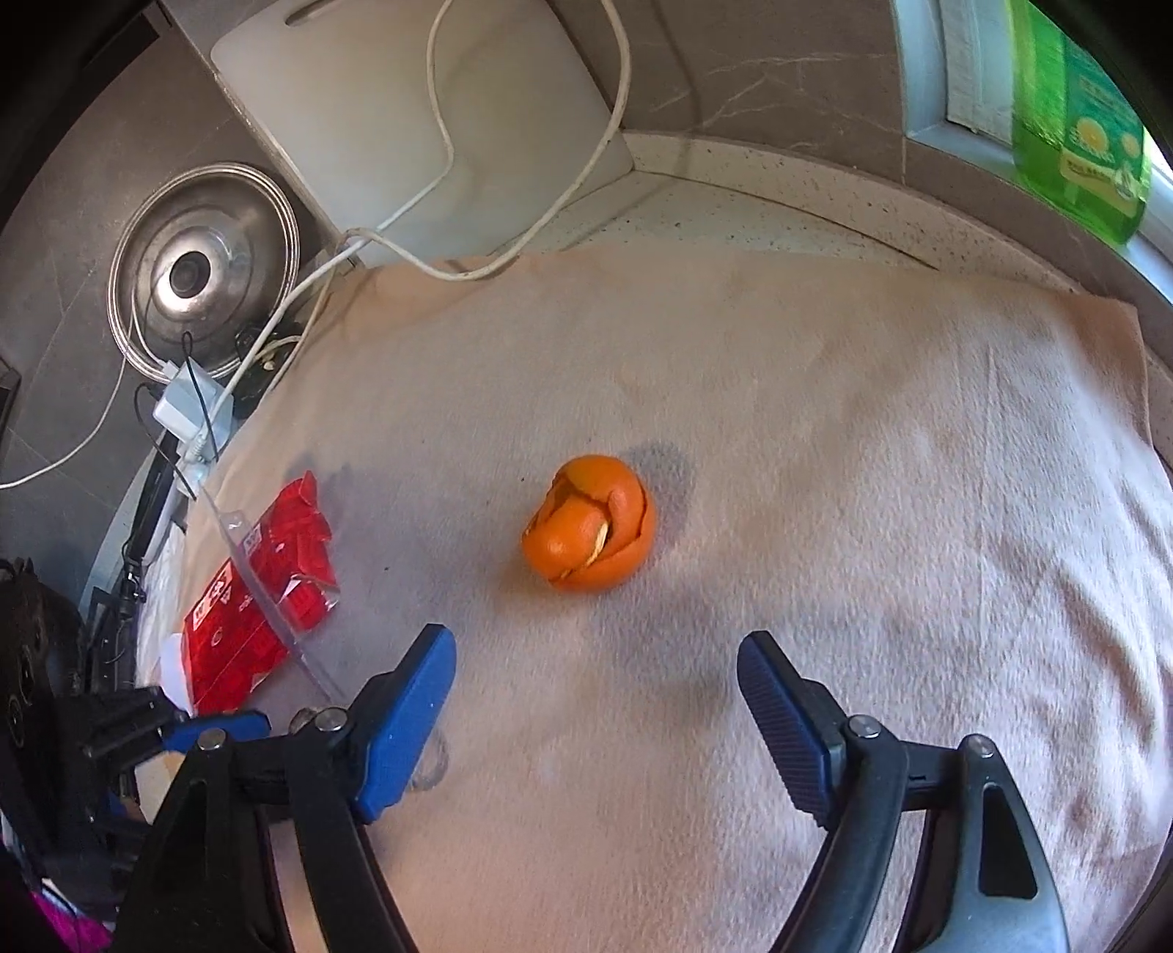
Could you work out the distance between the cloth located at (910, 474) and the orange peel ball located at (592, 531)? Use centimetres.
distance from the cloth located at (910, 474) to the orange peel ball located at (592, 531) is roughly 11.9 cm
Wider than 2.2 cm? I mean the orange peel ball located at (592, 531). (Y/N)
Y
